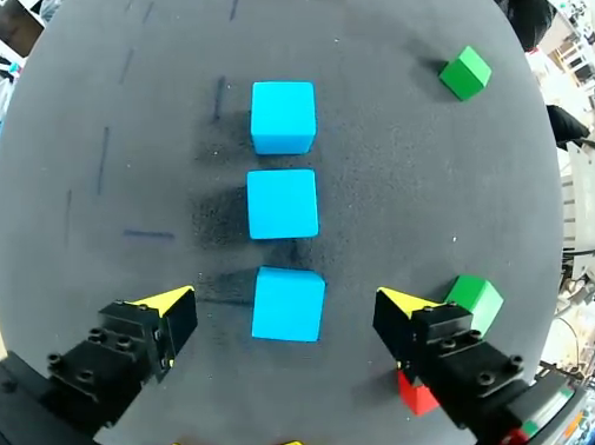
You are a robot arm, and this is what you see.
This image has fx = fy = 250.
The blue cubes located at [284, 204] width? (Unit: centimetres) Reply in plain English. The width of the blue cubes located at [284, 204] is 3.0 cm.
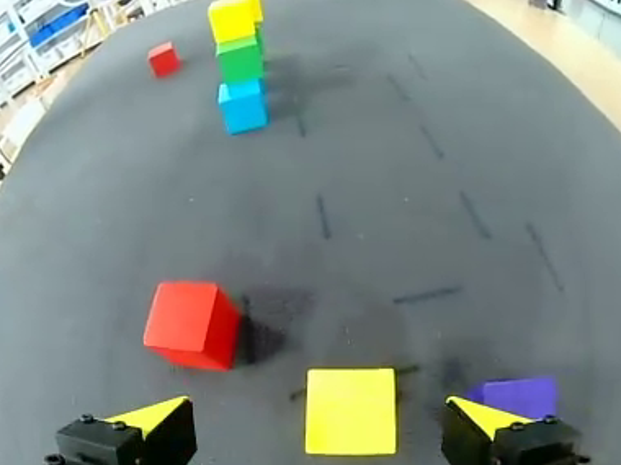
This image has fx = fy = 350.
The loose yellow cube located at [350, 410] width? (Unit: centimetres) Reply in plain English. The width of the loose yellow cube located at [350, 410] is 3.0 cm.
